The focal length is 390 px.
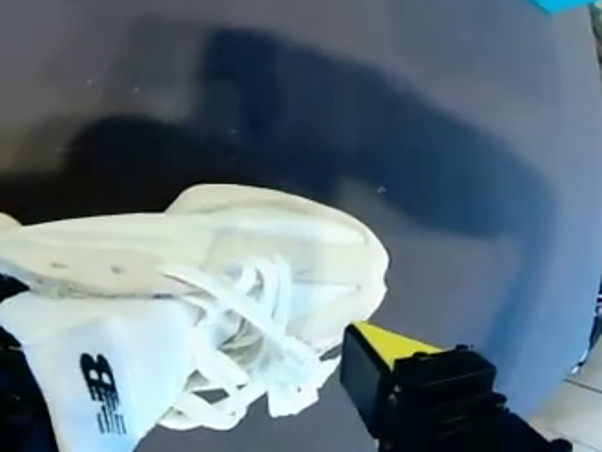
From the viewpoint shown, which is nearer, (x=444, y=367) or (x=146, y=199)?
(x=444, y=367)

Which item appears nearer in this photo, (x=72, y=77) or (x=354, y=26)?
(x=72, y=77)

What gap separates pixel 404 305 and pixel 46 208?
0.265 meters

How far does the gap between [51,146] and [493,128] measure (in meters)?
0.376

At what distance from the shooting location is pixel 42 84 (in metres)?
0.157

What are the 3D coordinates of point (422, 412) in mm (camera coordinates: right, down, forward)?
(28, 41, 75)

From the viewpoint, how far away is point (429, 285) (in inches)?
12.46

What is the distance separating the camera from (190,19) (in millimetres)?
192

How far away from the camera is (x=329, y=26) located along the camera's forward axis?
238 mm

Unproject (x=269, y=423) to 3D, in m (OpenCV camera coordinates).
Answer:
(-0.018, 0.145, 0.254)

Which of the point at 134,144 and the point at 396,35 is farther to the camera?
the point at 396,35

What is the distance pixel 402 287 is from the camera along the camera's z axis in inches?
11.76

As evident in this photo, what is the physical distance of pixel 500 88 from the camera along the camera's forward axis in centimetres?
35.1

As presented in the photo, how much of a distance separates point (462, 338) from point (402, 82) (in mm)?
253

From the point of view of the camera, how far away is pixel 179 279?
129 mm

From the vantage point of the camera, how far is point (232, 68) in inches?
8.22

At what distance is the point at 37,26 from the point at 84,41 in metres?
0.030
